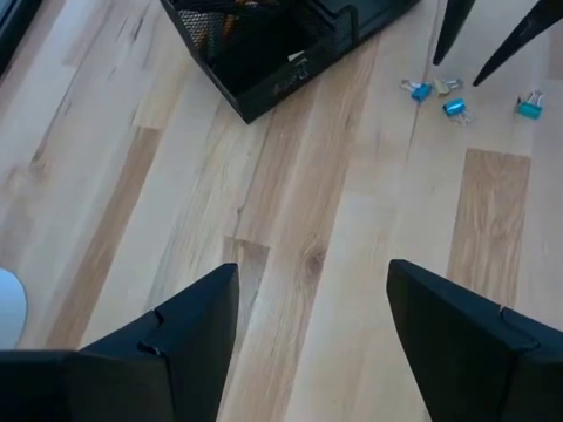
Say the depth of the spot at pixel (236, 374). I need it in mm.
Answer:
278 mm
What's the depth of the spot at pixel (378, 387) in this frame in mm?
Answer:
258 mm
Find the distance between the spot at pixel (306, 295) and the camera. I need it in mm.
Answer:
287 mm
